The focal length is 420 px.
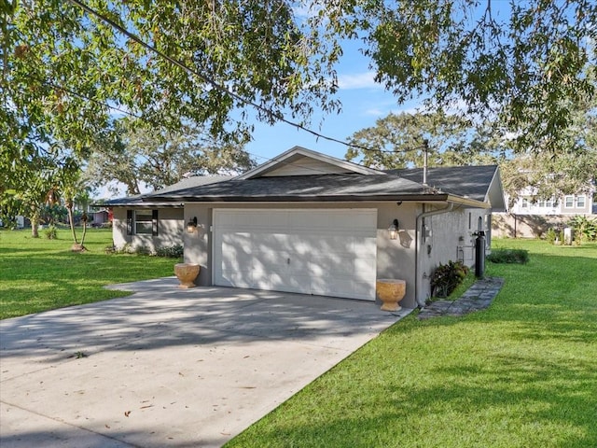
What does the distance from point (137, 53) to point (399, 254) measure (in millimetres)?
5828

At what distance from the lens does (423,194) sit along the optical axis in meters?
7.42

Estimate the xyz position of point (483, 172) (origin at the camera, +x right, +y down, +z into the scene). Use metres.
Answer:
(6.00, -1.68, 13.59)

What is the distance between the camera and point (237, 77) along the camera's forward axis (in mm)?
7074

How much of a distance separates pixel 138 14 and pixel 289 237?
5.33 m

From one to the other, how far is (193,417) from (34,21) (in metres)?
5.63

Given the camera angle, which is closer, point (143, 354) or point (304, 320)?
point (143, 354)

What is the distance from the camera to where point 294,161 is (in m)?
11.2

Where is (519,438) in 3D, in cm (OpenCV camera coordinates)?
(178, 173, 338)

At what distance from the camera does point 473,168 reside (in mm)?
14266

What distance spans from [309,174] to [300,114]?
11.6ft

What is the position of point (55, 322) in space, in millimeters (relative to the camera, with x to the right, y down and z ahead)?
(-3998, 1619, 6895)

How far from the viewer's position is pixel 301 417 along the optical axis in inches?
146

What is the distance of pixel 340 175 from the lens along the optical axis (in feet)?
35.2

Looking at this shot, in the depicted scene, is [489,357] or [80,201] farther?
[80,201]

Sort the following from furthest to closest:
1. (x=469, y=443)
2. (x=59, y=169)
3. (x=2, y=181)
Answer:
(x=59, y=169), (x=2, y=181), (x=469, y=443)

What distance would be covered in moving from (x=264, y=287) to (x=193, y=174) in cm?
2130

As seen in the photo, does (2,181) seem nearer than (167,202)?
Yes

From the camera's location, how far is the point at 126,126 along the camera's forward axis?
27.5 ft

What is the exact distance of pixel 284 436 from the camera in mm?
3406

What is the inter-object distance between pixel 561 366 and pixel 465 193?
683 cm

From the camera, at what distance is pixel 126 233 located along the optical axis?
65.0 ft

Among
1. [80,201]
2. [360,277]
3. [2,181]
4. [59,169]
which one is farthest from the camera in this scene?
[80,201]
